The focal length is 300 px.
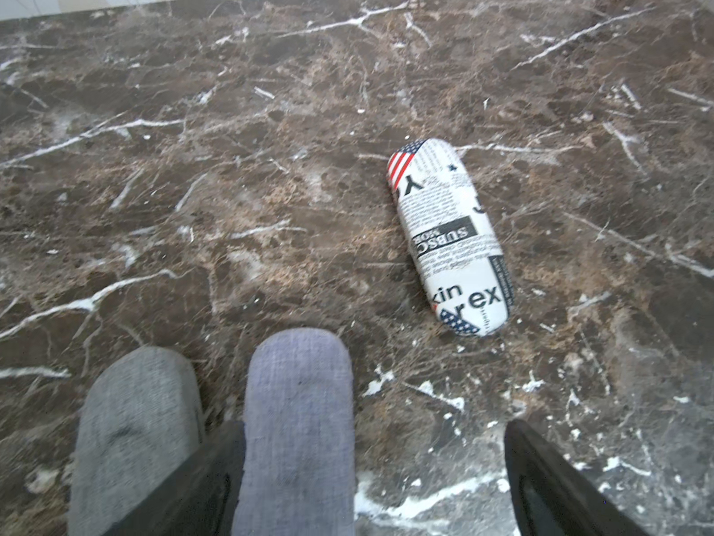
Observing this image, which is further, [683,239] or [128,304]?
[683,239]

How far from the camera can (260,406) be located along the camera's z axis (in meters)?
0.167

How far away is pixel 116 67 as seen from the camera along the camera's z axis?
0.337m

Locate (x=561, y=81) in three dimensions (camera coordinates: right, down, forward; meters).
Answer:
(0.236, -0.201, 0.333)

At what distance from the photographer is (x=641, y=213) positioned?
26.1 cm

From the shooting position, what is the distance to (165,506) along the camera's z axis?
6.6 cm

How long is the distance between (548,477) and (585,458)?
169 millimetres

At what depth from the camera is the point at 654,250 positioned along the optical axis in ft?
0.807

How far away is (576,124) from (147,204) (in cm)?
42.3

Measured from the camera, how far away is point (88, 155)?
0.942 feet

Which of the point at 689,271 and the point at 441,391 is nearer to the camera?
the point at 441,391

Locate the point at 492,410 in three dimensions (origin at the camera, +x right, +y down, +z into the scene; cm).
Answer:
(9.2, 9.0, 19.8)

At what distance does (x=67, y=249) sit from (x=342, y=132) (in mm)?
246

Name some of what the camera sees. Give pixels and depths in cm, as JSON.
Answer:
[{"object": "darker grey case", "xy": [133, 436], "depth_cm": 16.5}, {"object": "white newspaper-print case", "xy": [450, 237], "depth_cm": 21.1}, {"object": "blue-grey case", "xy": [298, 427], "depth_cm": 16.4}]

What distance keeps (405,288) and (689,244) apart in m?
0.258

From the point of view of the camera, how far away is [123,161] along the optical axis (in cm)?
28.4

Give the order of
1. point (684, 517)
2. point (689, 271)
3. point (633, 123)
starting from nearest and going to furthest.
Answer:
point (684, 517)
point (689, 271)
point (633, 123)

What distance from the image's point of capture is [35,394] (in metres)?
0.206
